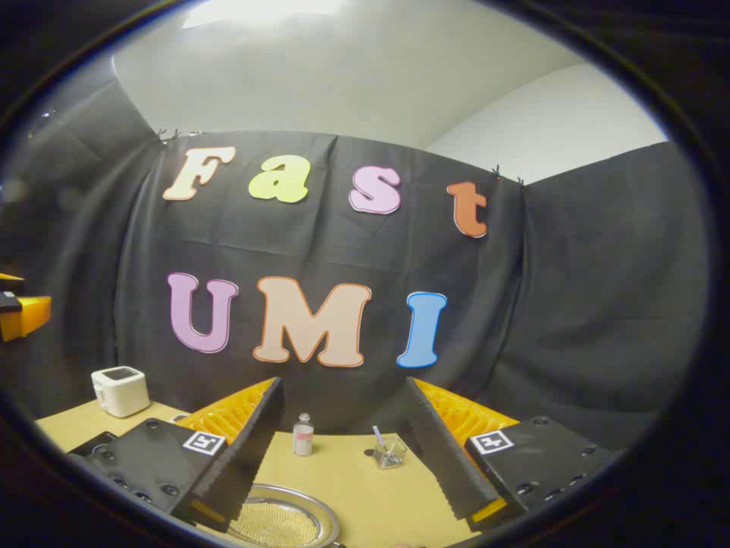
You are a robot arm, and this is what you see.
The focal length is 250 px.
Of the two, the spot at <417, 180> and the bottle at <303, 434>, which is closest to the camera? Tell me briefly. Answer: The bottle at <303, 434>, by the look of it.
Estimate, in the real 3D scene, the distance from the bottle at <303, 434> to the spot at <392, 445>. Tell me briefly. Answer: Best guess: 28.3 cm.
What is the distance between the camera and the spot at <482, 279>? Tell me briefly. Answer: That's 95.5 cm.
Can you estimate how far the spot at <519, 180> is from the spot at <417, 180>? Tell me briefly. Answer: My estimate is 74.6 cm.
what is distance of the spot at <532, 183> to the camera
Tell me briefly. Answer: Close to 104.0 cm.
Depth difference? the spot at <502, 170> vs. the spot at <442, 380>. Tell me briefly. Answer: The spot at <502, 170> is 53.9 cm farther back.
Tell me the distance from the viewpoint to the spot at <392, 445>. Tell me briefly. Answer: It's 58.5 cm away.
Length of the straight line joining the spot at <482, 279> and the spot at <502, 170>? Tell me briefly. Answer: ~105.4 cm
